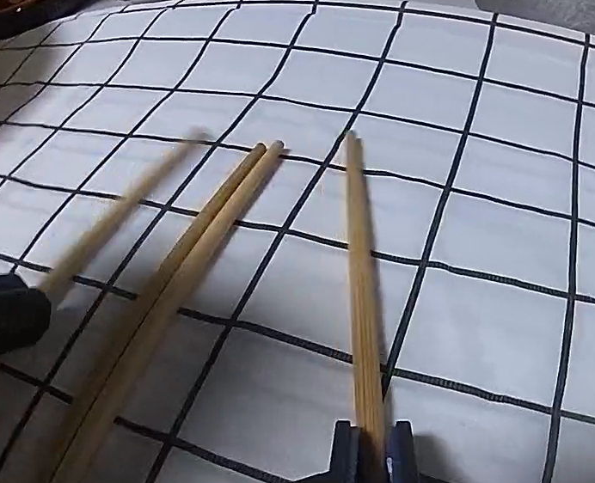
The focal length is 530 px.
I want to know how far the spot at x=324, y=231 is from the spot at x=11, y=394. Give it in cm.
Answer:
Around 11.3 cm, point to point.
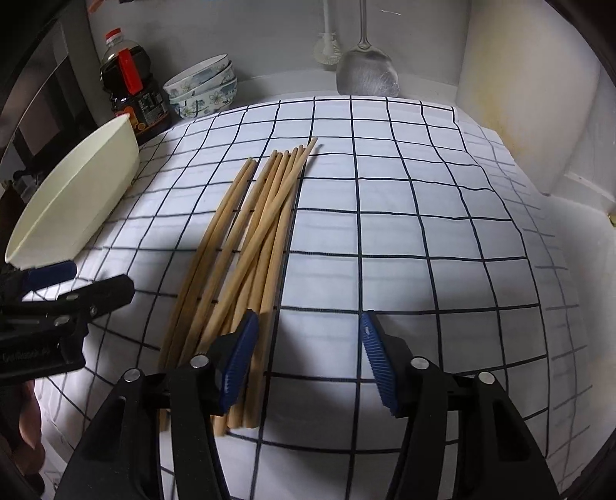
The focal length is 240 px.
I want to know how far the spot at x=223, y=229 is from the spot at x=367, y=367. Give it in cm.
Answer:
Around 13.6 cm, point to point.
